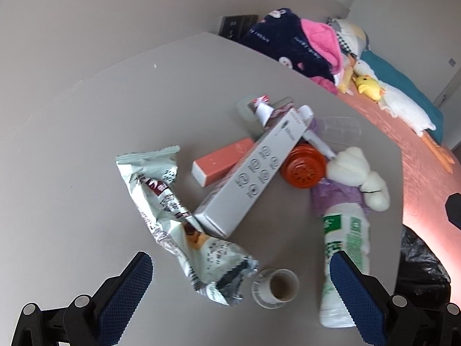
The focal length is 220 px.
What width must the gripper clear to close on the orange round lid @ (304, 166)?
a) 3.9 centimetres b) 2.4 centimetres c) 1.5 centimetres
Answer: a)
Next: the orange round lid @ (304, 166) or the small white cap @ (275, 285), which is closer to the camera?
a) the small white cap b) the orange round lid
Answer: a)
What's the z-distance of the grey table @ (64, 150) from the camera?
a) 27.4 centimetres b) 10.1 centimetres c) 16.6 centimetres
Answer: c)
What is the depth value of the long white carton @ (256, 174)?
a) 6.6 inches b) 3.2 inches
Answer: a)
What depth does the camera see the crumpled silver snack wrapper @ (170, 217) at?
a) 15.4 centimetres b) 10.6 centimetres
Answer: a)
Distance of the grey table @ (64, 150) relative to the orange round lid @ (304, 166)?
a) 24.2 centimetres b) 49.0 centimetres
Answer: a)
